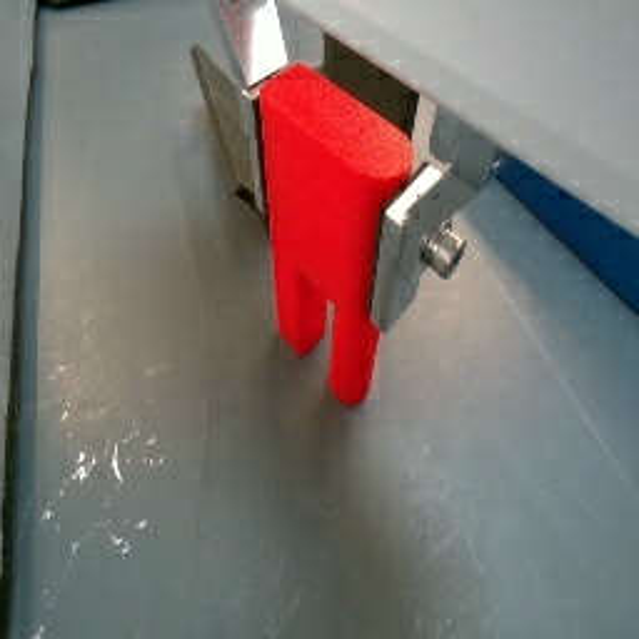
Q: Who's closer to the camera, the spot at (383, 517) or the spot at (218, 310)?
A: spot at (383, 517)
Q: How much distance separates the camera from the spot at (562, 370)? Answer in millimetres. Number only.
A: 193
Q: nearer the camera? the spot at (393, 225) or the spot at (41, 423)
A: spot at (393, 225)
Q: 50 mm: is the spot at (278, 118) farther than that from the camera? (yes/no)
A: Yes.
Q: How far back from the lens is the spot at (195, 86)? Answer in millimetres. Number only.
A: 309
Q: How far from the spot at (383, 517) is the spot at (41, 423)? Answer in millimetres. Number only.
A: 161
